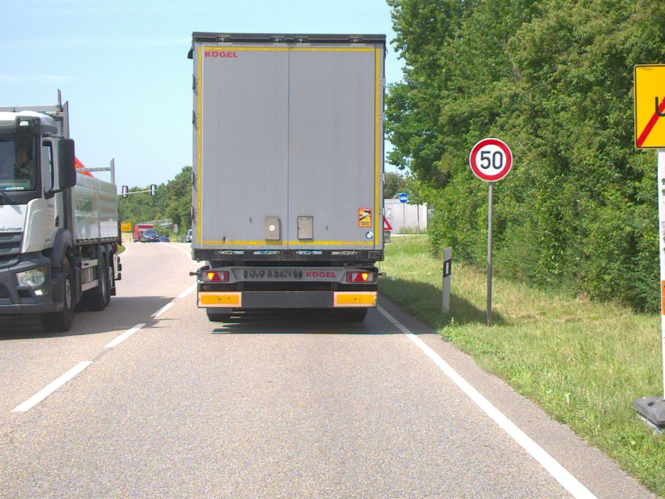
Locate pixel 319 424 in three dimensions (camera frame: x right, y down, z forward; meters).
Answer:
(-0.10, 1.30, 11.03)

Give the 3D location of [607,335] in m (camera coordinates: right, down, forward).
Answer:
(3.27, 1.02, 17.61)

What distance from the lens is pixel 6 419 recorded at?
1135 centimetres

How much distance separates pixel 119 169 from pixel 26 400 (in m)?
17.5

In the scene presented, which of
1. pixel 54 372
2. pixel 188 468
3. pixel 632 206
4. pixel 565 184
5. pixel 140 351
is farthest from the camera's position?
pixel 565 184

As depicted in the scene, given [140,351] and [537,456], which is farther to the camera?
[140,351]

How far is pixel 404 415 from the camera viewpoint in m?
11.6

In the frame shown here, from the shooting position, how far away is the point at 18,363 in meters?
16.1

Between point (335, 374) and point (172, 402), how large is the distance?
2.57 m

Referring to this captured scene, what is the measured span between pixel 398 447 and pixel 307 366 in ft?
17.3

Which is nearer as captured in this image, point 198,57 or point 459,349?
point 459,349

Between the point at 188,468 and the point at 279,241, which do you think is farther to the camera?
the point at 279,241

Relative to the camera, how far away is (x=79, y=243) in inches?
839

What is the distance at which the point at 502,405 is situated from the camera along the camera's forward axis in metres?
12.3

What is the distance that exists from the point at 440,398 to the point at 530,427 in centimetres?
170

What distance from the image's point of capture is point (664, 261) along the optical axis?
20.6 m

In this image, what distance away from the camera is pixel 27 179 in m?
21.1

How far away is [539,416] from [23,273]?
10.6 meters

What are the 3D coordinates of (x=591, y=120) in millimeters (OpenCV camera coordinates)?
(4378, -2172, 24963)

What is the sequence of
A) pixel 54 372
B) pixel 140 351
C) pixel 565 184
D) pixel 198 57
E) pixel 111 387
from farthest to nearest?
pixel 565 184 > pixel 198 57 > pixel 140 351 > pixel 54 372 > pixel 111 387

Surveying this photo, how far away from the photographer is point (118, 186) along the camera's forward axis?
1031 inches

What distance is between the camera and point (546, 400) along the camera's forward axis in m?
12.6

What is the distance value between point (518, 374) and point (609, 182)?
9901mm
